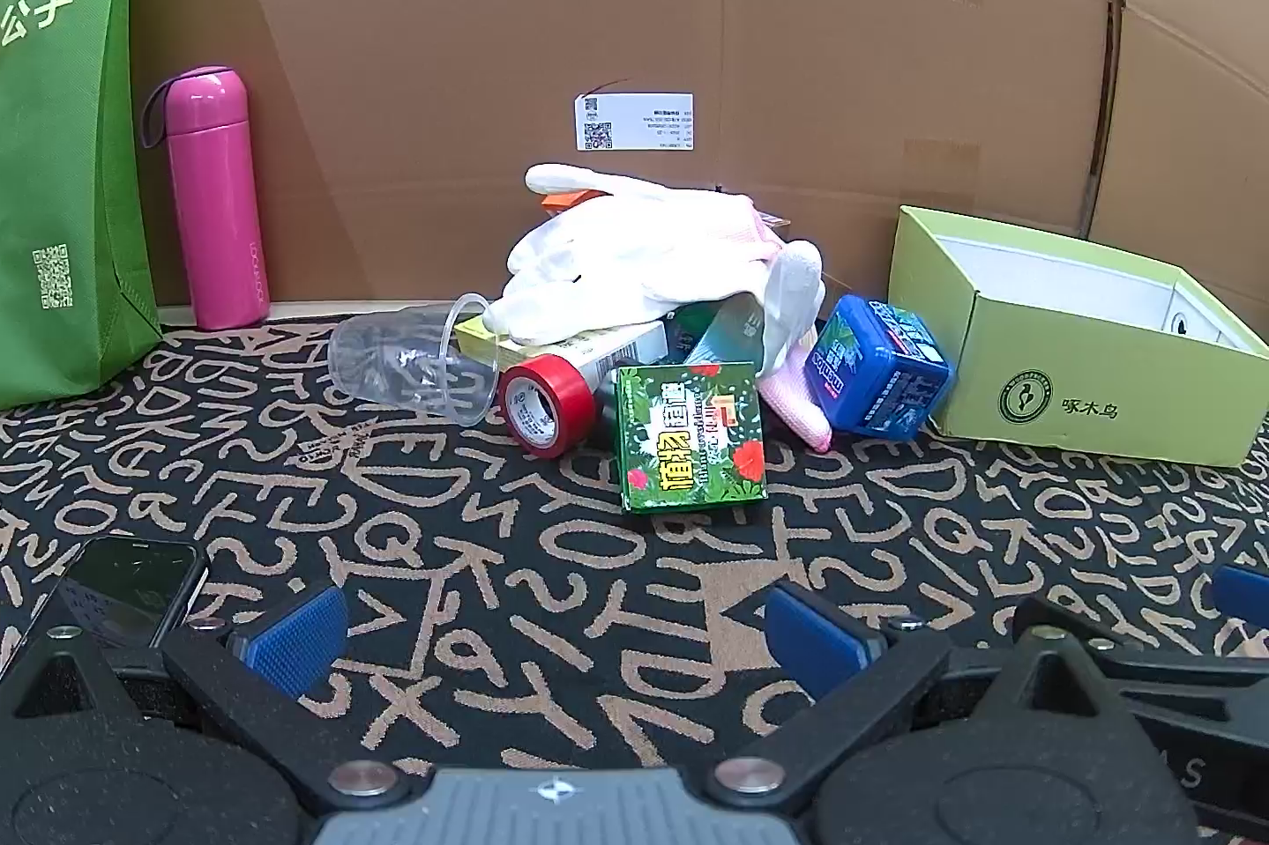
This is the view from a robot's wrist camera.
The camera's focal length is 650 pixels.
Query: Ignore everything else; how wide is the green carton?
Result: around 0.060 meters
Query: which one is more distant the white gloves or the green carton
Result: the white gloves
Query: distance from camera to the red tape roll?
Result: around 0.289 meters
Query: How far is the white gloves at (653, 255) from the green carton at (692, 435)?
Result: around 0.116 meters
